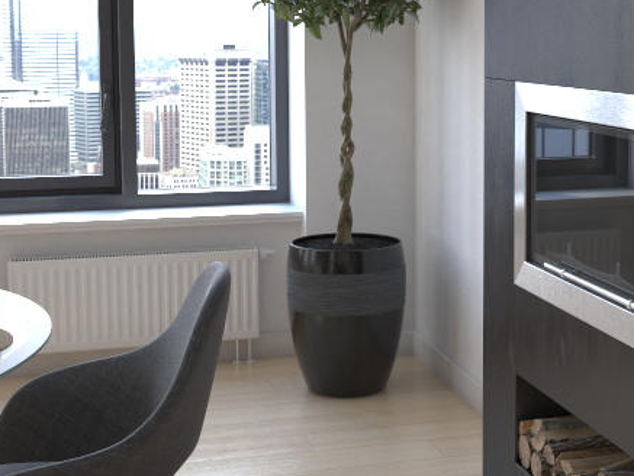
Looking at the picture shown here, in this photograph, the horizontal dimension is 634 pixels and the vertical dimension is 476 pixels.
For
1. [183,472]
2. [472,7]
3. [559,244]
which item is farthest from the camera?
[472,7]

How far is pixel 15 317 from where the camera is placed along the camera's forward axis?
8.53 feet

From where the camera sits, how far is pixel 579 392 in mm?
2852

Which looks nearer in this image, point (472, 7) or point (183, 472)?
point (183, 472)

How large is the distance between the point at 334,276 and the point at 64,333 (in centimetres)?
115

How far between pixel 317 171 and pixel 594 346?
248 cm

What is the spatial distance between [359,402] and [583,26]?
2242mm

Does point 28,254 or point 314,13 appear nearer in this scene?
point 314,13

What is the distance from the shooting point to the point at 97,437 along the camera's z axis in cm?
269

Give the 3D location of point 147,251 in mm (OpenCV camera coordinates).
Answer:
(-657, 50, 5153)

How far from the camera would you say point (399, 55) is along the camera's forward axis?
5110mm

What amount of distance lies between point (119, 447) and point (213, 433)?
224cm

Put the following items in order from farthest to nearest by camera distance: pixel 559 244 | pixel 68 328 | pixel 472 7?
pixel 68 328
pixel 472 7
pixel 559 244

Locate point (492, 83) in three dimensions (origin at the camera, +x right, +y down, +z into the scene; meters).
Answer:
(0.46, -0.40, 3.31)

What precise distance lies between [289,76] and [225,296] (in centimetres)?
311

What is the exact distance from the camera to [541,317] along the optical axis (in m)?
3.05

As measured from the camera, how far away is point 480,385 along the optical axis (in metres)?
4.49

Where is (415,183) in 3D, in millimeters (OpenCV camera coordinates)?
(400, -220, 5203)

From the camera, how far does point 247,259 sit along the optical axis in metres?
5.16

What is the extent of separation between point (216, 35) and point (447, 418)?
196 centimetres

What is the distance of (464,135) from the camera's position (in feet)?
14.9

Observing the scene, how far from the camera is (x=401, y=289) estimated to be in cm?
469
